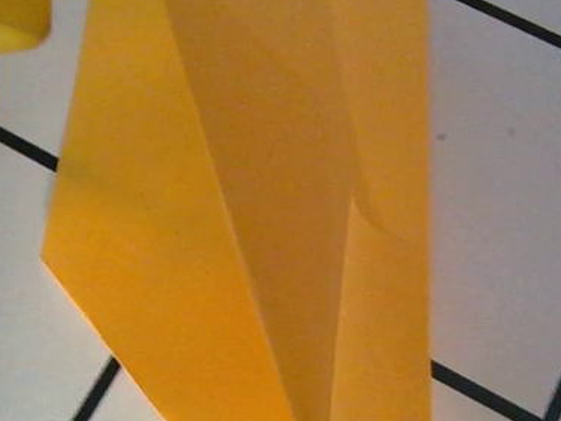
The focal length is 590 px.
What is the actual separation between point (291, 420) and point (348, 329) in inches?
0.99

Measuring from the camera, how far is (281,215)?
15.0cm

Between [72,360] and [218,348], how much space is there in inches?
1.46

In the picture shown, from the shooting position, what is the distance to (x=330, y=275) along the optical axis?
0.469 feet

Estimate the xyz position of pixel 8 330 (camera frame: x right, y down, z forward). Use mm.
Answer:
(-68, 30, 147)

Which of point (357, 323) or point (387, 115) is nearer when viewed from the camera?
point (357, 323)

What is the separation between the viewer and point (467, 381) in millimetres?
139

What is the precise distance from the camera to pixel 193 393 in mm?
138

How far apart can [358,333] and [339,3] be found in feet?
0.307

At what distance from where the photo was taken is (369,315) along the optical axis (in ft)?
0.458

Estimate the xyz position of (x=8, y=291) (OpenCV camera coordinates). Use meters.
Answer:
(-0.069, 0.021, 0.150)

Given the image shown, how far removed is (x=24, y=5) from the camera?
70 millimetres

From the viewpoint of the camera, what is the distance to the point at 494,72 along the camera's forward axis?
6.56 inches

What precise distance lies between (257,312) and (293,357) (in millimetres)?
14

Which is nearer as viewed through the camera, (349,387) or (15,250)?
(349,387)

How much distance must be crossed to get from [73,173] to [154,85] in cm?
3.2

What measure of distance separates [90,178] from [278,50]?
0.062 metres

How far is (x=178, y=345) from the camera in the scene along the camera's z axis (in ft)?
0.464

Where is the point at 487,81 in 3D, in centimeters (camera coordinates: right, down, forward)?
(5.8, -3.6, 16.6)

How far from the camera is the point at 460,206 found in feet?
0.505
